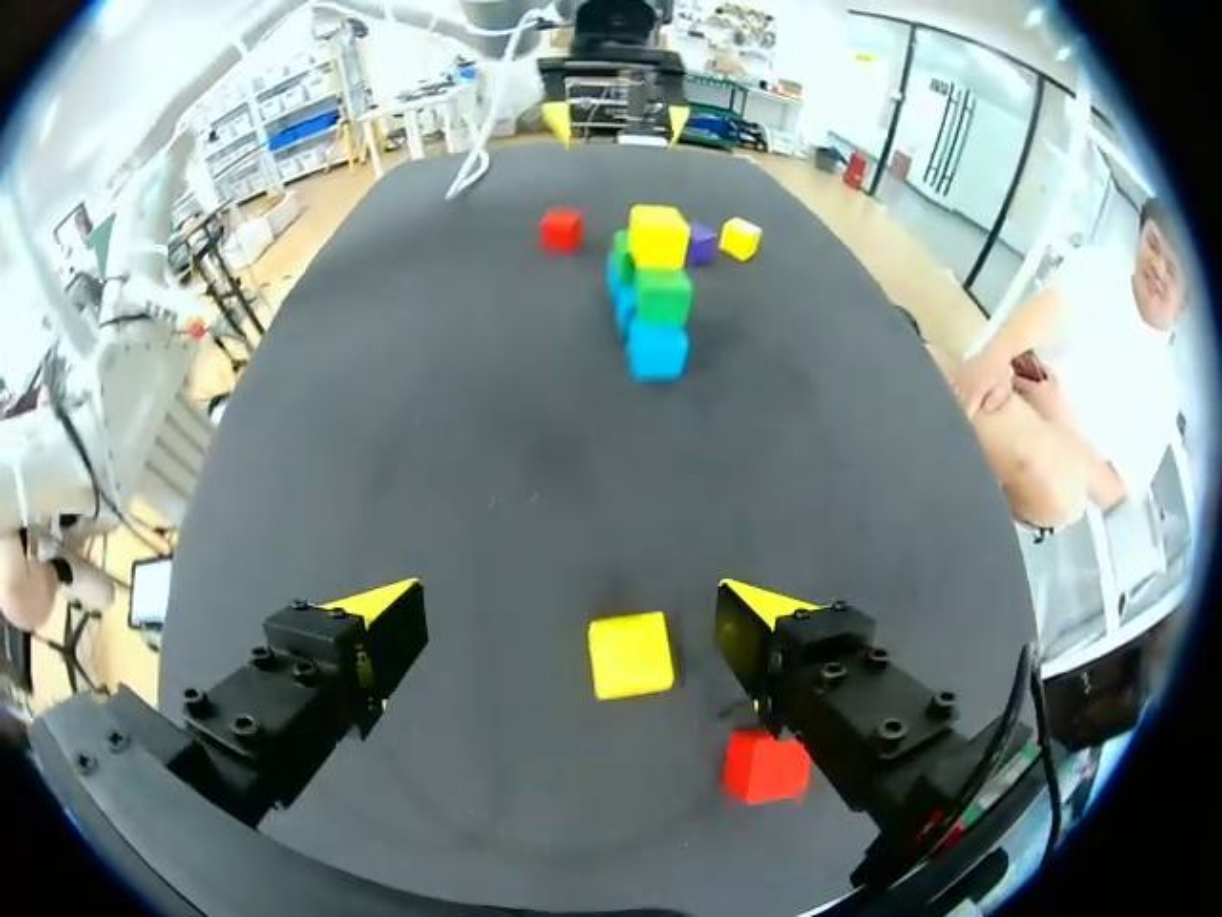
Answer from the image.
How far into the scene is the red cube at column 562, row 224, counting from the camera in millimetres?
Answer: 326
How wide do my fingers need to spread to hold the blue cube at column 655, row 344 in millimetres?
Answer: 38
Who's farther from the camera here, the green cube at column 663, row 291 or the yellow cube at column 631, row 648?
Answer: green cube
